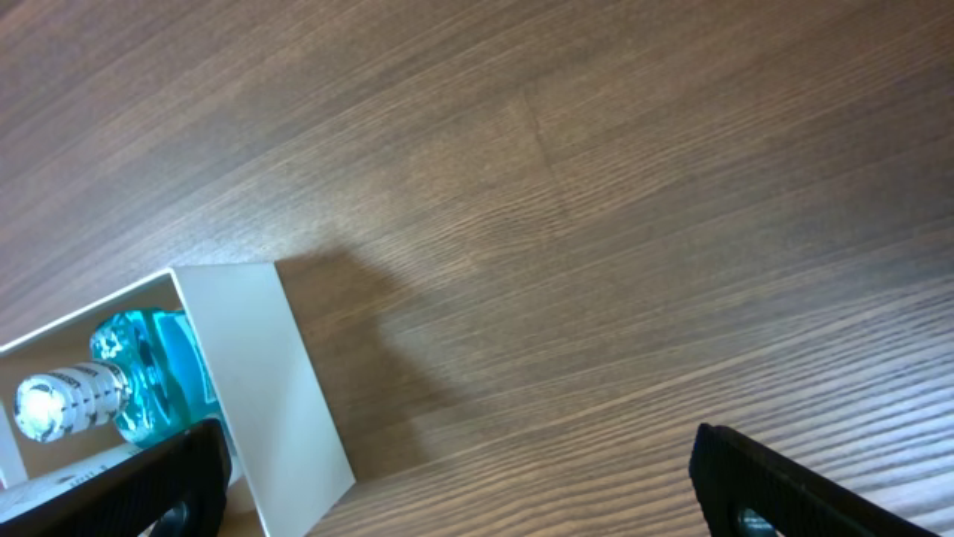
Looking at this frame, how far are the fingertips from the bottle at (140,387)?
238 mm
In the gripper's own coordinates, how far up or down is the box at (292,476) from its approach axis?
181 mm down
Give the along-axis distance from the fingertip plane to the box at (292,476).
154 mm
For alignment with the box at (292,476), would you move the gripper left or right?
left
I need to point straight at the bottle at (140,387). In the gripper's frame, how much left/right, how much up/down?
176 mm to the left, then 92 mm down
